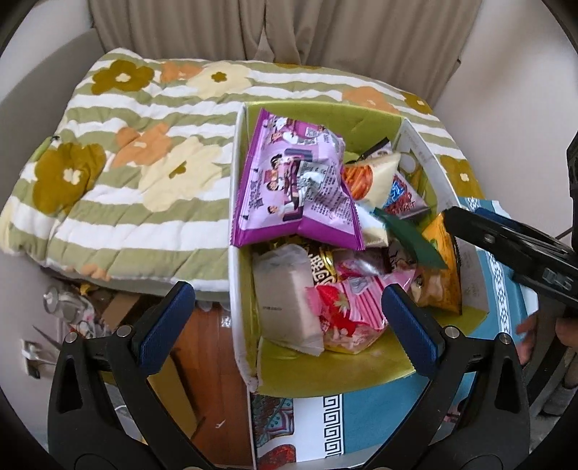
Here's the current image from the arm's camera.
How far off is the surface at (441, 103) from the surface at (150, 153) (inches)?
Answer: My estimate is 62.9 in.
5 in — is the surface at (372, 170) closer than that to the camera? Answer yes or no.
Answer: No.
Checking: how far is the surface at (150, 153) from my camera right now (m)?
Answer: About 0.562 m from the camera.
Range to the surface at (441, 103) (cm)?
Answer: The camera is 104.3 cm from the surface at (441, 103).
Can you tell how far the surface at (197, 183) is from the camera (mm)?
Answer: Somewhere near 537 mm.
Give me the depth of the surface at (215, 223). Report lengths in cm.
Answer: It's 48.6 cm away.
